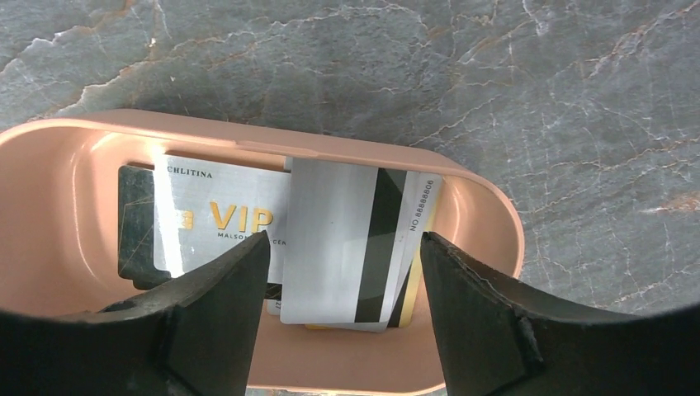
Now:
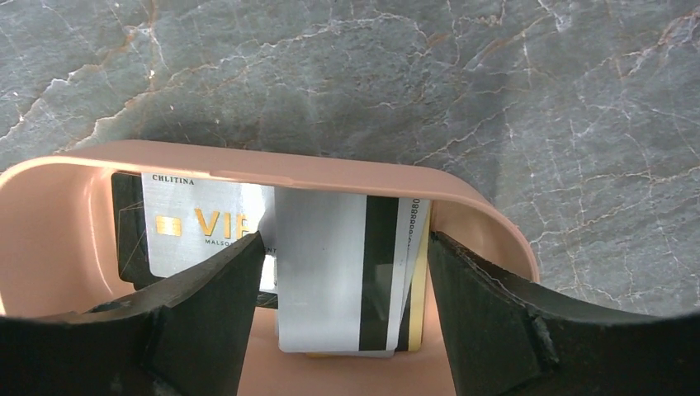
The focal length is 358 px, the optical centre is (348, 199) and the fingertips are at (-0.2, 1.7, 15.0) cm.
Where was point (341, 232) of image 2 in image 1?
[349, 207]
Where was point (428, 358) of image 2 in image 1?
[416, 332]
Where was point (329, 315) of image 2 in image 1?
[330, 288]
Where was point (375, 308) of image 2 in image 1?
[373, 283]
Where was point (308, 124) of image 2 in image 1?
[312, 104]
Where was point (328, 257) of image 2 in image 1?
[335, 231]
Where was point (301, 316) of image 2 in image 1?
[303, 289]
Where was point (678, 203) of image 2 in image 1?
[618, 188]
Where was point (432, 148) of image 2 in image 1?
[426, 133]
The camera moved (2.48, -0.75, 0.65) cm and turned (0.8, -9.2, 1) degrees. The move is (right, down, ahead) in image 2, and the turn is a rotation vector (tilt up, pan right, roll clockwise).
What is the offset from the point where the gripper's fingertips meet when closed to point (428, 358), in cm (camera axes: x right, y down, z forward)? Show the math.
Match in image 1: (416, 332)
Lens distortion: small
Corrected for the turn = (416, 332) rotated by (-0.8, 9.2, -1) degrees = (481, 342)
Disparity in x = 481 − 428 = 53 px
Pixels from centre = 481 − 348 = 133 px
Depth = (focal length × move right − pixels from centre × move ahead) ÷ disparity = (358 × 2.48 − 133 × 0.65) ÷ 53 = (887.84 − 86.45) ÷ 53 = 801.39 ÷ 53 = 15.1 cm
Right of the camera = (x − centre x) × depth ÷ focal length = (428 − 348) × 15.1 ÷ 358 = 3.4 cm
Down from the camera = (y − centre y) × depth ÷ focal length = (358 − 199) × 15.1 ÷ 358 = 6.7 cm
Offset = (right, down, depth) − fingertips = (3.4, 6.7, 15.1) − (-0.2, 1.7, 15.0) = (3.6, 5.0, 0.1) cm
Between the fingers? no
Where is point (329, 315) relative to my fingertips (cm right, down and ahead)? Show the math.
Match in image 1: (330, 288)
Lens distortion: small
Corrected for the turn = (330, 288) rotated by (-0.8, 9.2, -1) degrees = (389, 294)
Disparity in x = 389 − 329 = 60 px
Pixels from centre = 389 − 348 = 41 px
Depth = (focal length × move right − pixels from centre × move ahead) ÷ disparity = (358 × 2.48 − 41 × 0.65) ÷ 60 = (887.84 − 26.65) ÷ 60 = 861.19 ÷ 60 = 14.4 cm
Right of the camera = (x − centre x) × depth ÷ focal length = (329 − 348) × 14.4 ÷ 358 = -0.8 cm
Down from the camera = (y − centre y) × depth ÷ focal length = (315 − 199) × 14.4 ÷ 358 = 4.7 cm
Offset = (right, down, depth) − fingertips = (-0.8, 4.7, 14.4) − (-0.2, 1.7, 15.0) = (-0.6, 3.0, -0.6) cm
Between the fingers? maybe
